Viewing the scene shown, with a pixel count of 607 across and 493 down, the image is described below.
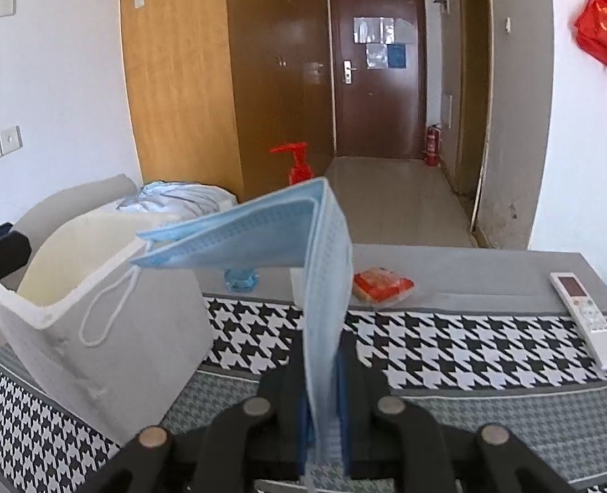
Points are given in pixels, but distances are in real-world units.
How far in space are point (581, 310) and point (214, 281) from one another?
0.520 meters

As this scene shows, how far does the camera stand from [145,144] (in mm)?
1525

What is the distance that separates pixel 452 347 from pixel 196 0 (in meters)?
1.545

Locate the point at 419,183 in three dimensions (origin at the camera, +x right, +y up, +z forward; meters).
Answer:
(1.059, 0.579, 2.956)

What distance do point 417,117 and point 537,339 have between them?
3623mm

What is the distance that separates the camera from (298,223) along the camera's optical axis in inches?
4.88

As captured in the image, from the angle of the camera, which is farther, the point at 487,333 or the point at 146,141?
the point at 146,141

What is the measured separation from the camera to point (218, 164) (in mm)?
1498

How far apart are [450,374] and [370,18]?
3.786 metres

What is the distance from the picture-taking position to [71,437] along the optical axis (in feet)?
0.828

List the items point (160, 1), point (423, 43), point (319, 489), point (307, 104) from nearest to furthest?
point (319, 489) → point (160, 1) → point (307, 104) → point (423, 43)

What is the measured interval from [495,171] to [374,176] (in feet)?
5.351

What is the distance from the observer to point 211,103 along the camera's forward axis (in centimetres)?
135.5

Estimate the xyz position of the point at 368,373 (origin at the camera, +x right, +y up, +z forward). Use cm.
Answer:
(1.9, -3.8, 9.4)

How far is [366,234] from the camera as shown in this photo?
85.93 inches

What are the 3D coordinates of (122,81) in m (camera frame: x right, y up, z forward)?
(-0.893, 0.805, 1.342)

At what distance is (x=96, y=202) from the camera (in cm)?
131.8

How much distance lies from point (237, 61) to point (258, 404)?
1.518 metres

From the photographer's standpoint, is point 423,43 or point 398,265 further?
point 423,43

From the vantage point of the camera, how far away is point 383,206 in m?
2.560

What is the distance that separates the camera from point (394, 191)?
2.825 meters

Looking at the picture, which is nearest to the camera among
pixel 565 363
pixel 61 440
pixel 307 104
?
pixel 61 440

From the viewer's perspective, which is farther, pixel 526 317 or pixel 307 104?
pixel 307 104
